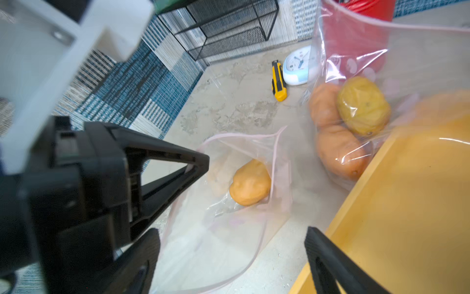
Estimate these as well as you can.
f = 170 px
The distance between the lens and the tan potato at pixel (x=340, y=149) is 24 centimeters.
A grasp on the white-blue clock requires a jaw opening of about 7 centimeters.
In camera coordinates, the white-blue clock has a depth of 43 centimeters.
